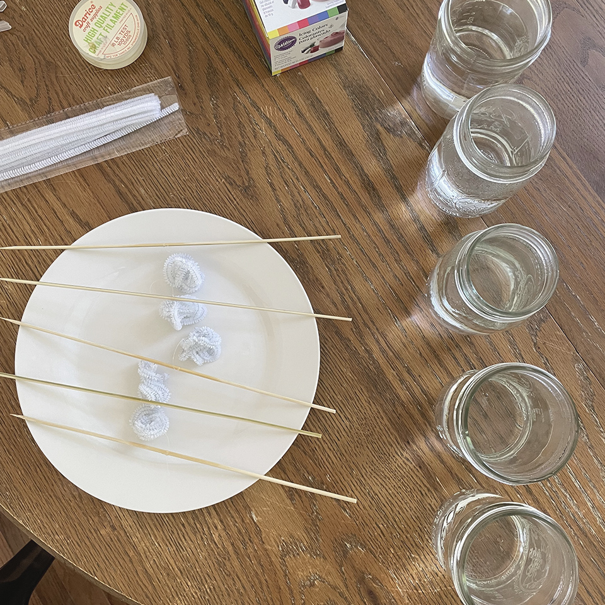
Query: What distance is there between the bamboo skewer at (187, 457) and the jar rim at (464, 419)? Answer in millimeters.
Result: 217 millimeters.
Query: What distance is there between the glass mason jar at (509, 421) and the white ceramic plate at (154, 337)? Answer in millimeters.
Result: 297 millimeters.
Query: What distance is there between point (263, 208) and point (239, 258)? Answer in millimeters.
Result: 54 millimeters.
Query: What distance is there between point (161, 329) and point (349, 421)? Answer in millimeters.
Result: 171 millimeters.
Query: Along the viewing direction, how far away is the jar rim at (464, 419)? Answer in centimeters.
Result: 62.6 centimeters.
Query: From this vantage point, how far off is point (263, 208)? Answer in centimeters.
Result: 71.2 centimeters.
